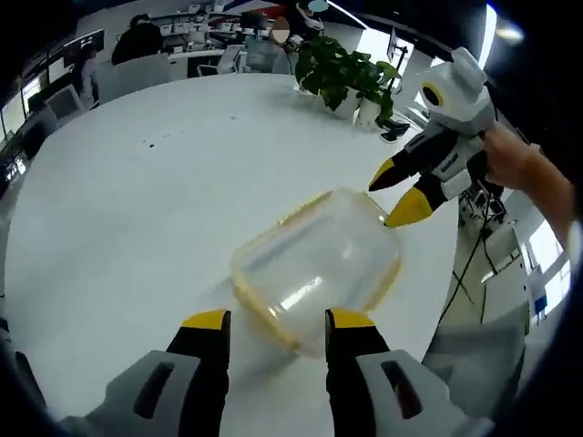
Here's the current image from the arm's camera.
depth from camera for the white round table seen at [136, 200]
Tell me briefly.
Somewhere near 21.7 centimeters.
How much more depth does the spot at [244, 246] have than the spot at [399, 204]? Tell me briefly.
6.1 centimeters farther.
